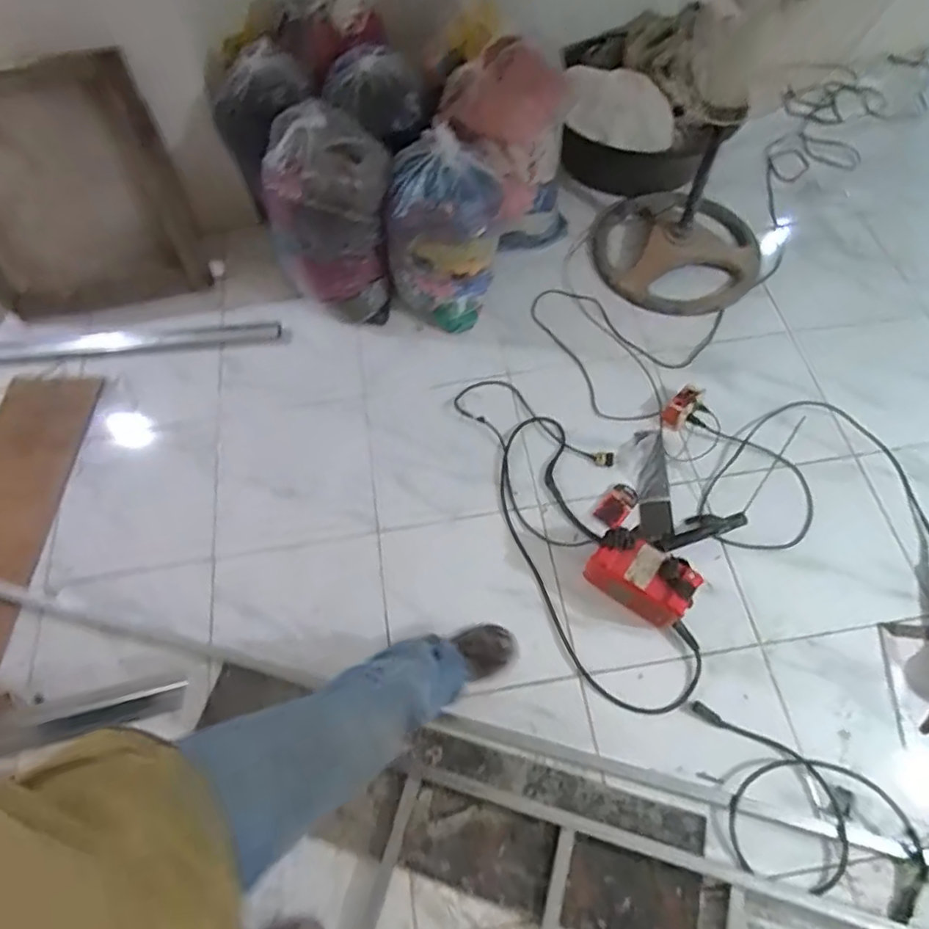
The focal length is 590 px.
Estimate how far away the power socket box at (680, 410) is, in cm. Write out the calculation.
Endpoints: (694, 386), (664, 428)
Real span ≈ 13.2 cm
Span in pixels = √((694 − 664)² + (428 − 386)²) = 52 px
Distance = focal length × real span ÷ span in pixels = 590 × 13.2 ÷ 52 = 149.8 cm
